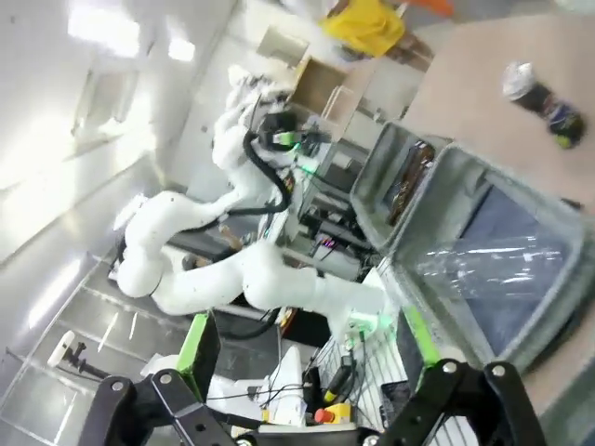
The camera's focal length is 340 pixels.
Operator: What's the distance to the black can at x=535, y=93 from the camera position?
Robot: About 29.1 centimetres
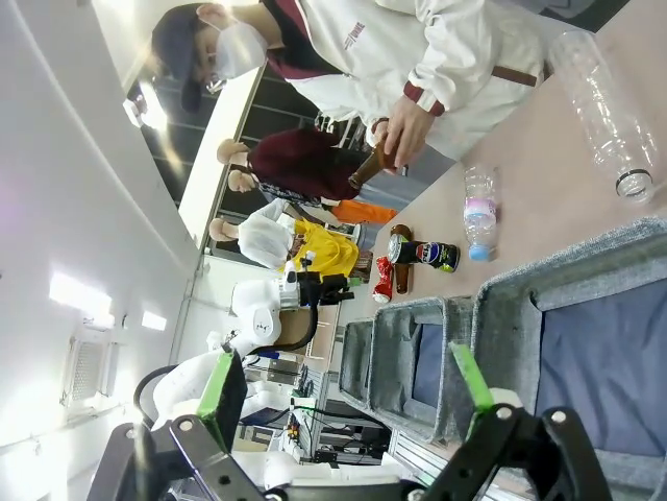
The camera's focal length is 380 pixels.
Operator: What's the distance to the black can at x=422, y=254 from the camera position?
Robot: About 69.0 centimetres
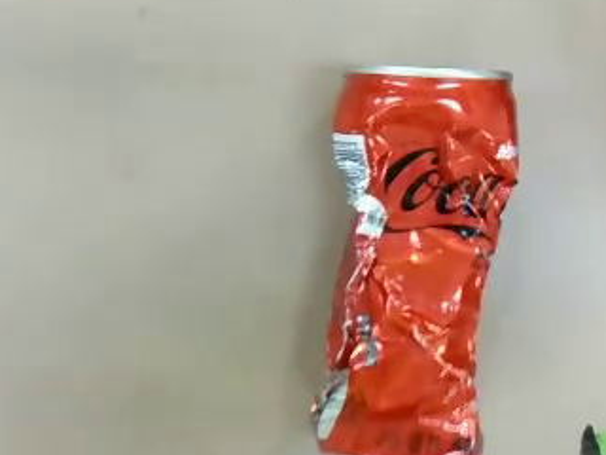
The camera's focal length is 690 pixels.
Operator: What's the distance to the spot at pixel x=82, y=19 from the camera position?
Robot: About 22.3 centimetres
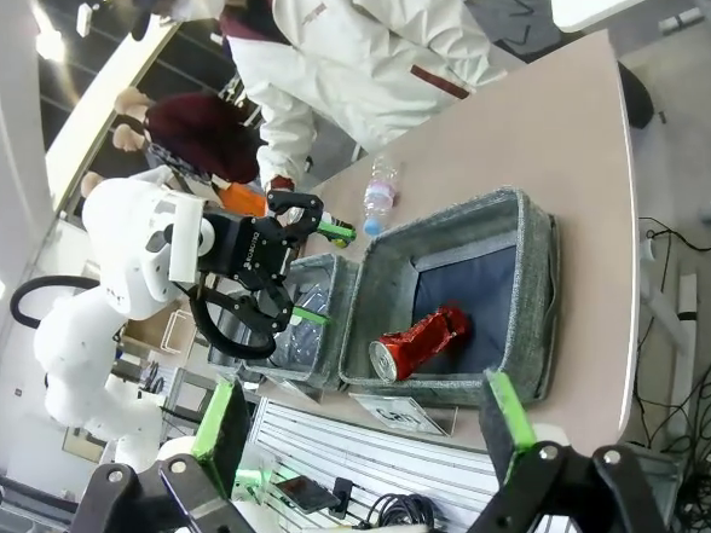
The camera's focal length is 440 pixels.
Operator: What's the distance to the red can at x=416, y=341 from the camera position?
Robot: About 49.3 centimetres
